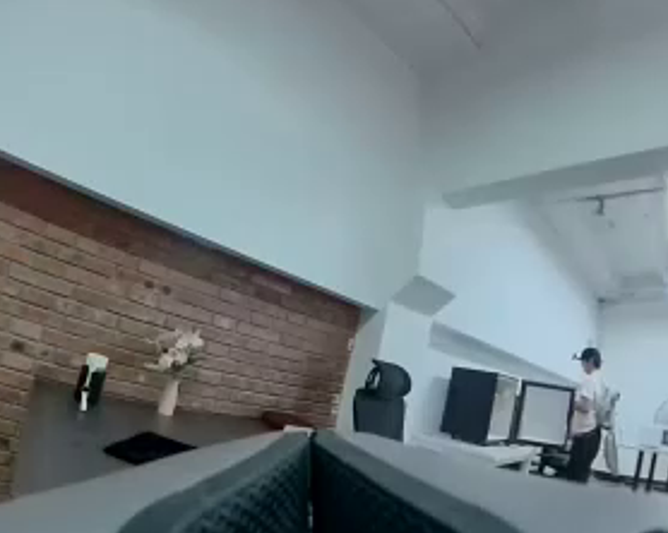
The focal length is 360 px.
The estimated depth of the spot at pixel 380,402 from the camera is 1.7m.
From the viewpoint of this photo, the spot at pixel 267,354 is 1.7m away.
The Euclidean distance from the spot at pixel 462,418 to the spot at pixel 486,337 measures 0.7m.
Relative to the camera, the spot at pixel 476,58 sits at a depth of 2.1m.
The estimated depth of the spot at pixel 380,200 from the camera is 2.0m.
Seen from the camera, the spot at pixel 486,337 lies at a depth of 2.7m.
